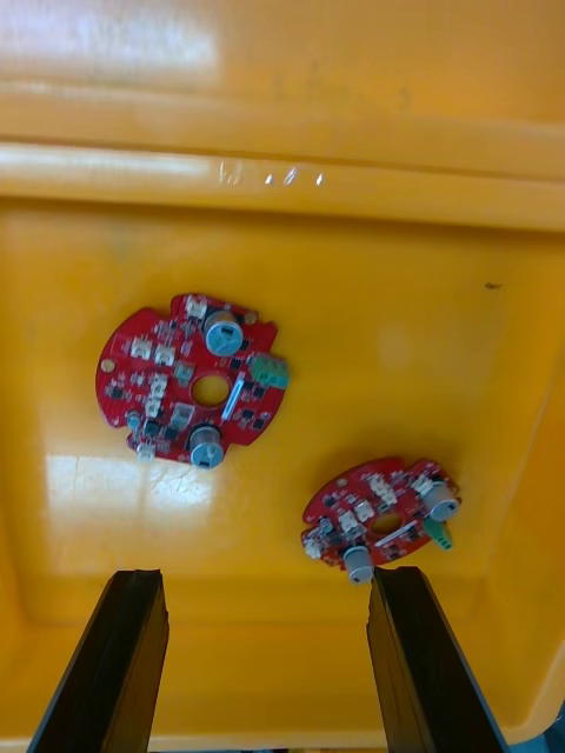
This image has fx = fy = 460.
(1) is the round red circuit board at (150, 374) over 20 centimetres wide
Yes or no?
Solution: No
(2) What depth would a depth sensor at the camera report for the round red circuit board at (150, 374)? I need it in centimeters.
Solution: It's about 21.9 centimetres away.
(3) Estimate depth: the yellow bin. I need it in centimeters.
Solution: It's roughly 14.7 centimetres from the lens.
